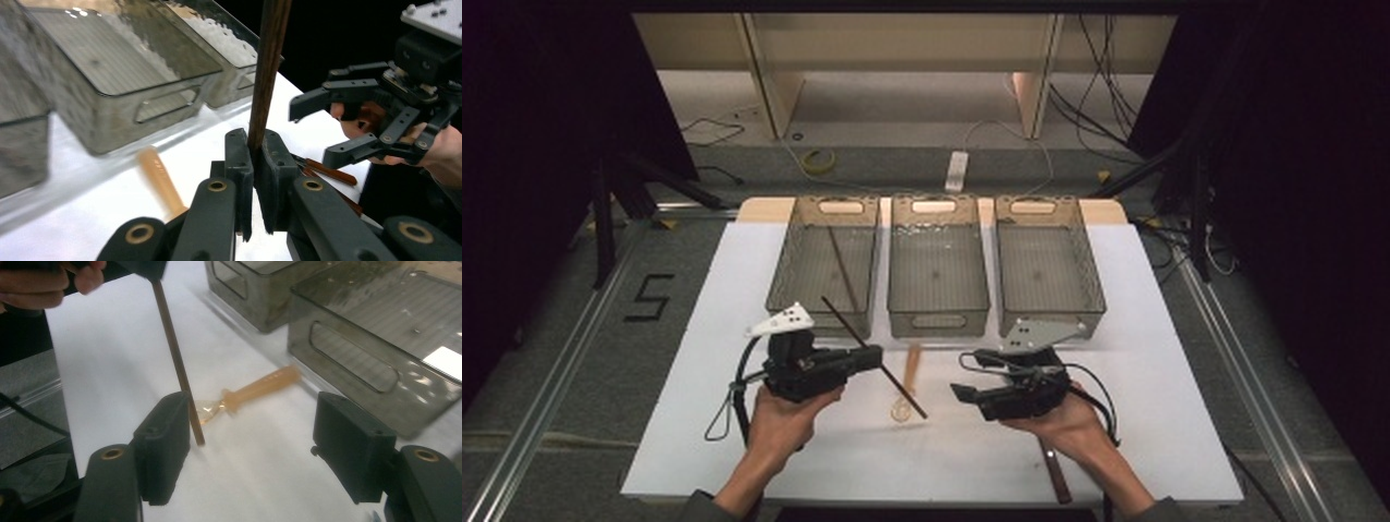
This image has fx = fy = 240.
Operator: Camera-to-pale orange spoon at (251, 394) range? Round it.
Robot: 23 cm
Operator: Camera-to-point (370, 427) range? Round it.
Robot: 7 cm
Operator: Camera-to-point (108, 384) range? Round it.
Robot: 27 cm
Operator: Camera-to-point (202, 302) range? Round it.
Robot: 35 cm
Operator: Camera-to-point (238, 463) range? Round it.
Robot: 20 cm
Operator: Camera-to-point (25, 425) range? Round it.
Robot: 108 cm
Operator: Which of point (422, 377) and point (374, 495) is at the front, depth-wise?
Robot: point (374, 495)
